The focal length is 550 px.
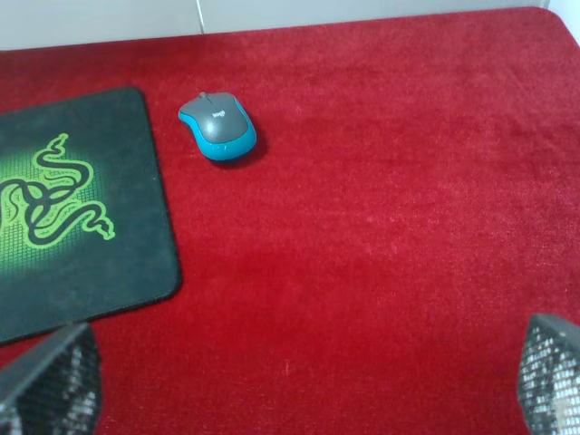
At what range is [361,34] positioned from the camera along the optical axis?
0.58m

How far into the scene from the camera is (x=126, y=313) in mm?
390

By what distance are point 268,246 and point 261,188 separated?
0.06 meters

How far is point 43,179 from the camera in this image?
0.47 metres

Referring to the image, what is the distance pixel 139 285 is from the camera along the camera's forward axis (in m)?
0.40

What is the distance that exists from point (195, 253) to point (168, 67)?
23.8 cm

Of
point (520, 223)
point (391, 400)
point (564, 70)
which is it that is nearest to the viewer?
point (391, 400)

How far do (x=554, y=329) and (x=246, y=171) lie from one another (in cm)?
36.5

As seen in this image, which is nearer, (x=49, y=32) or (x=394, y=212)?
(x=394, y=212)

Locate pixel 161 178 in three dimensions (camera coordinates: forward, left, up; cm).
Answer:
(46.5, 10.9, 3.3)

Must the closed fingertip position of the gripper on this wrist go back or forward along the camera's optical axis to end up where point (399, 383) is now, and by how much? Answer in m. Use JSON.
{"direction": "forward", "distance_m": 0.223}

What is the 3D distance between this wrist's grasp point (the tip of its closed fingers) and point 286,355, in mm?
248

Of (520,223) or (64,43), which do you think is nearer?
(520,223)

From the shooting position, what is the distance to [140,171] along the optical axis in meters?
0.47

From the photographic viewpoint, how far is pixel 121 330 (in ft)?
1.25

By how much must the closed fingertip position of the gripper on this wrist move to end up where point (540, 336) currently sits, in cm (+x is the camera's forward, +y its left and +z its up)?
(0.3, -5.2, 0.4)

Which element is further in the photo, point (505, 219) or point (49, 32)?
point (49, 32)

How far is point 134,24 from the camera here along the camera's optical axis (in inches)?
22.83

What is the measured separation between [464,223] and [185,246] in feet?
0.69

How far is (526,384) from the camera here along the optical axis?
0.425 feet

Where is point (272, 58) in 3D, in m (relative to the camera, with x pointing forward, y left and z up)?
(0.562, 0.020, 0.162)

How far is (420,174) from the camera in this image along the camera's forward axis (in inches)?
17.73

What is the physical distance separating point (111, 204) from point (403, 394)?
0.27 m

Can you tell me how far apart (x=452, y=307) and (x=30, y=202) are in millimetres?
338

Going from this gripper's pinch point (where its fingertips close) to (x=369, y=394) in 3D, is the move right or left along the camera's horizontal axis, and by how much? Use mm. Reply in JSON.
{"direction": "right", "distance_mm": 45}

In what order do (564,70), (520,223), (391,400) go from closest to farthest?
(391,400), (520,223), (564,70)

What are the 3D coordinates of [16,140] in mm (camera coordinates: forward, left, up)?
(502, 247, 69)
